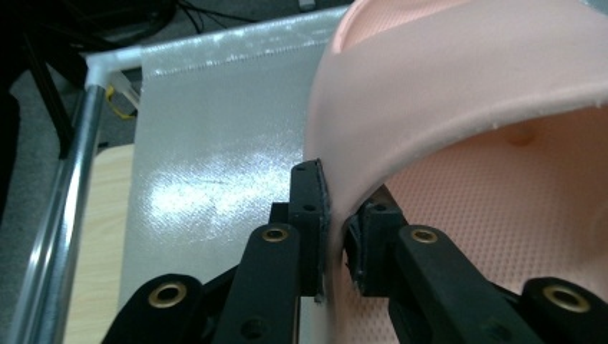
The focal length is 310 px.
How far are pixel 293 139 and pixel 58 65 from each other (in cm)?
138.3

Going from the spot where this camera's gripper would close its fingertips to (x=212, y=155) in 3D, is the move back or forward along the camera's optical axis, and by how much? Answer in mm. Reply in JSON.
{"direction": "forward", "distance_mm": 53}

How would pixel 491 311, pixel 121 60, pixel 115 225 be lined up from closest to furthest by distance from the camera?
1. pixel 491 311
2. pixel 121 60
3. pixel 115 225

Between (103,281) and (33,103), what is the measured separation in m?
1.53

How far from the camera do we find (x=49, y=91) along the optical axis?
112.4 centimetres

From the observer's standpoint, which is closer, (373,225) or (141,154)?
(373,225)

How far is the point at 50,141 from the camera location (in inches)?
51.37

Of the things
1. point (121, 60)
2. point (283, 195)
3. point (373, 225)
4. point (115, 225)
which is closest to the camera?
point (373, 225)

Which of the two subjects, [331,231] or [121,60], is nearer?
[331,231]

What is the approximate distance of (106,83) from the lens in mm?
193

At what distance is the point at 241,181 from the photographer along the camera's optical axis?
0.16 m

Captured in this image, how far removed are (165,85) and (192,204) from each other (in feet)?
0.26

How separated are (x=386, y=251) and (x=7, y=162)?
1.73 meters

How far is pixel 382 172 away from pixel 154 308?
5.7 centimetres

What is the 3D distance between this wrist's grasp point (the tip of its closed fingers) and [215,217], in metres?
0.07

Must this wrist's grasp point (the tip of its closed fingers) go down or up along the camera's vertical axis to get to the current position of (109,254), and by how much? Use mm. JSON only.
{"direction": "down", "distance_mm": 85}

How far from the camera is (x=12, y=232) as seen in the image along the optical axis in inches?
45.45

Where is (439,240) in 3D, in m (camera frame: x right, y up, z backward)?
(0.029, -0.015, -0.068)

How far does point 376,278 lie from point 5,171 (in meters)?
1.70

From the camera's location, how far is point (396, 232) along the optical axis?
0.08m

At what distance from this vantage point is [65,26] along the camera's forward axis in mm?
1138

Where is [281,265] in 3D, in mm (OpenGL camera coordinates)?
(-4, -18, -61)

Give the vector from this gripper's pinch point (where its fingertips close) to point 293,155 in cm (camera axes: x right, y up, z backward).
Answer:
(-1.5, 1.6, -4.8)

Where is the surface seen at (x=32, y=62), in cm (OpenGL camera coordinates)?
(-93.2, 37.7, -105.9)

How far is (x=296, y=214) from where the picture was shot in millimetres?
77

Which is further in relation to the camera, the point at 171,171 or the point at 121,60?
the point at 121,60

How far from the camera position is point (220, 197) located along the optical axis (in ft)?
0.52
